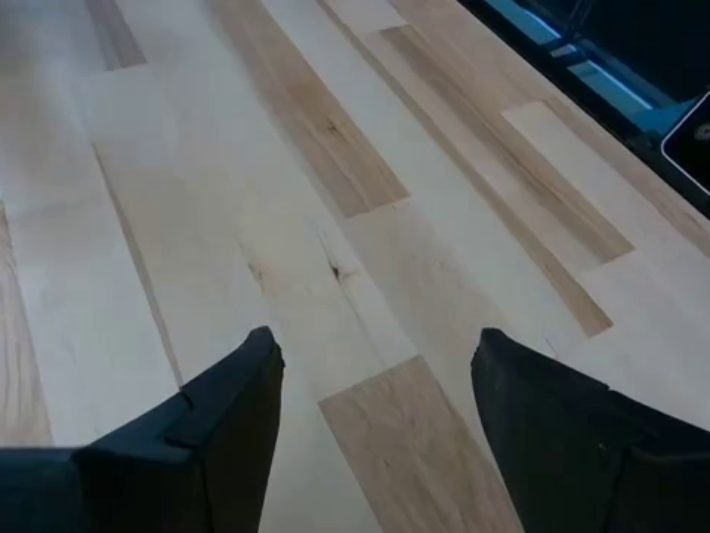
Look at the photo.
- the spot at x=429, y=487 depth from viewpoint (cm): 16.5
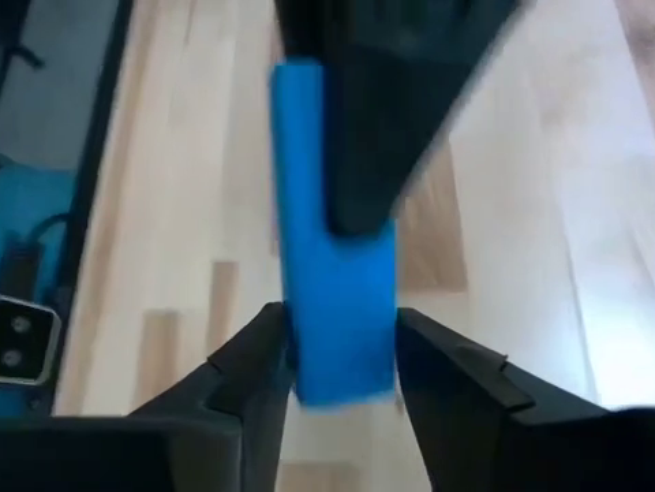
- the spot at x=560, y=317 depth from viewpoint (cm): 19.0
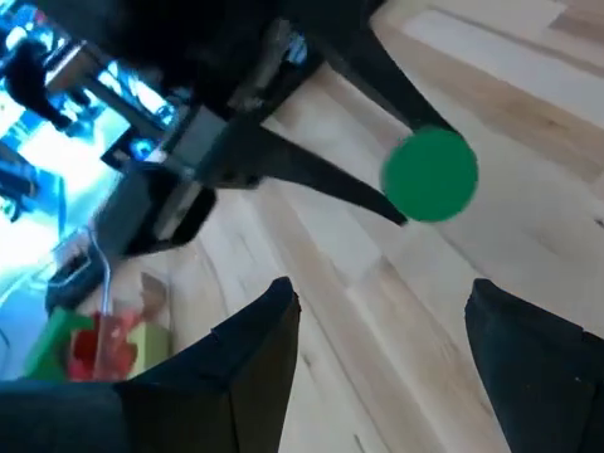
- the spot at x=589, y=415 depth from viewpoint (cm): 5.6
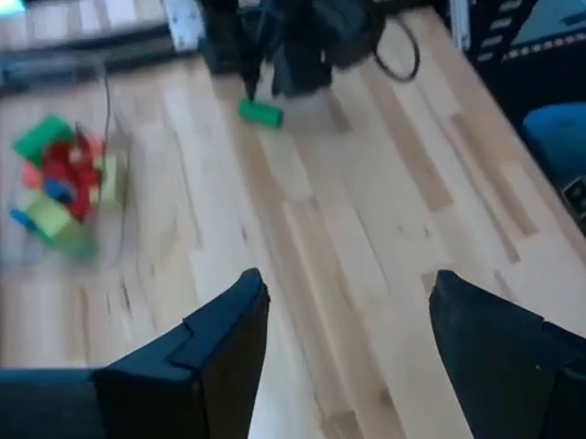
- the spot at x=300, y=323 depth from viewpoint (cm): 45.8
